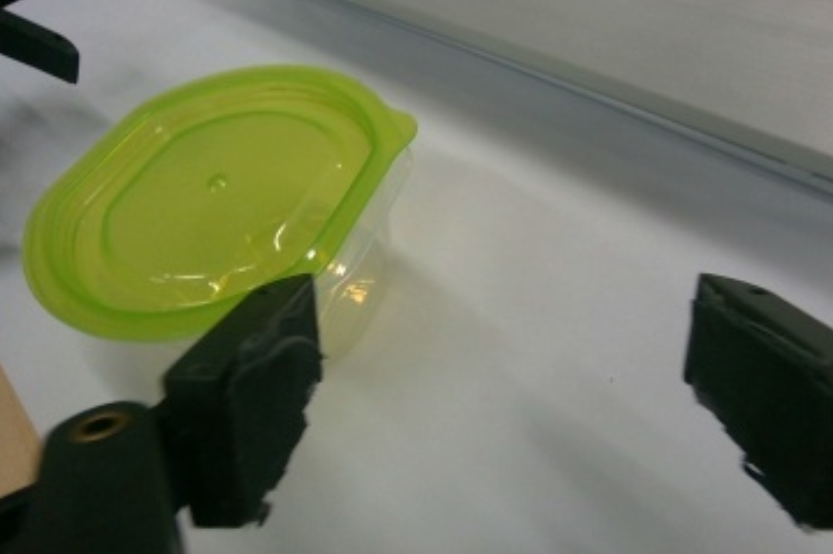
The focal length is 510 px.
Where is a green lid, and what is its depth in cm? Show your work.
Location: (207, 205)
Opposite edges: (32, 288), (388, 107)
Apparent size = sqrt((388 - 32)^2 + (288 - 107)^2) = 399 px
Real size ≈ 11.5 cm
Depth = focal length * real size / apparent size = 510 * 11.5 / 399 = 14.7 cm
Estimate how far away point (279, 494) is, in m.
0.153
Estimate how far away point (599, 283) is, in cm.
17.8
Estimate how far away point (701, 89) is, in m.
0.203
